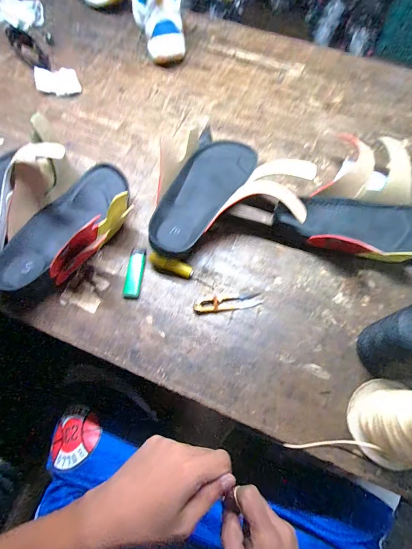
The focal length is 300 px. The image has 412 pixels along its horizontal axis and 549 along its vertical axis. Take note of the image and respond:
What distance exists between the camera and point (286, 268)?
480mm

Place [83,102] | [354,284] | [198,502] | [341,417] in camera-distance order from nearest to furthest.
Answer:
[198,502] → [341,417] → [354,284] → [83,102]

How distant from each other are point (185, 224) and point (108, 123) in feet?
1.015

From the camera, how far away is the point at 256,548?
277 mm

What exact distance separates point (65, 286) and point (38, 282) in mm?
47

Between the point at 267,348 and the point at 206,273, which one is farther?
the point at 206,273

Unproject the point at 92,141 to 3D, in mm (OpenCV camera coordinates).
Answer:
(-221, -259, 576)

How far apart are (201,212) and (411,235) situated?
0.349 m

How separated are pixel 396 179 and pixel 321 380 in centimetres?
35.7

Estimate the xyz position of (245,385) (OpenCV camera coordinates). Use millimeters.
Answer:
(54, 151, 402)

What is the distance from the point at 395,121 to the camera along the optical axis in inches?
24.76

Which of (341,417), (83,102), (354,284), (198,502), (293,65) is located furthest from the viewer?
(293,65)

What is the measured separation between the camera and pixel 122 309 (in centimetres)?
44.4

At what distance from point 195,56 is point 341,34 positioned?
5.100 ft

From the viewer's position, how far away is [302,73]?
2.232 feet

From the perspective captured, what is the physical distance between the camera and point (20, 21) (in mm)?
694

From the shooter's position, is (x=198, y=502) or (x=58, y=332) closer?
(x=198, y=502)

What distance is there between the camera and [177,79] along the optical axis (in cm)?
66.2

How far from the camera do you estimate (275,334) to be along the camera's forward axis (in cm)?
43.4

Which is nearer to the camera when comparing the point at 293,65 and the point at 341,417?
the point at 341,417

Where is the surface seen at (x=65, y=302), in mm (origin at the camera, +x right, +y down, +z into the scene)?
(-210, 42, 441)

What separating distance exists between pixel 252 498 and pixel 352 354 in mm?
231

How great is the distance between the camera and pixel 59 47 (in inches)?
26.52
